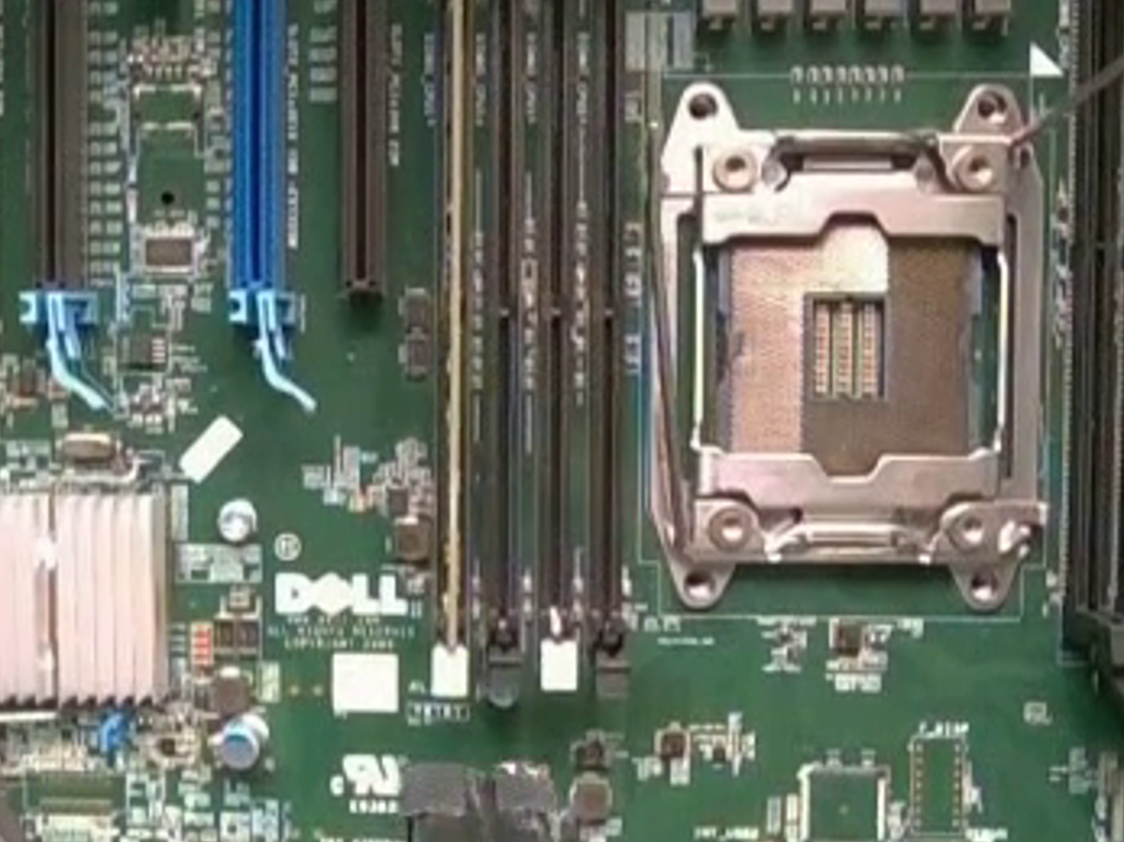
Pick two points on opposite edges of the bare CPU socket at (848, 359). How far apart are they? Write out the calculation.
Actual span ≈ 8.4 cm
Edges: (848, 131), (848, 561)
Span in pixels = 561 - 131 = 430 px
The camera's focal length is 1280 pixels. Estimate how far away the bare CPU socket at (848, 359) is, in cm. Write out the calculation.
Depth = focal length · actual span / span in pixels = 1280 · 8.4 / 430 = 25.0 cm
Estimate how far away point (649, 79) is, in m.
0.253
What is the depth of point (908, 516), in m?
0.248
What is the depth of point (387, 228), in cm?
25.4
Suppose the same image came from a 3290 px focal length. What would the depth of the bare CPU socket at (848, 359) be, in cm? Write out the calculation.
Depth = focal length · actual span / span in pixels = 3290 · 8.4 / 430 = 64.3 cm
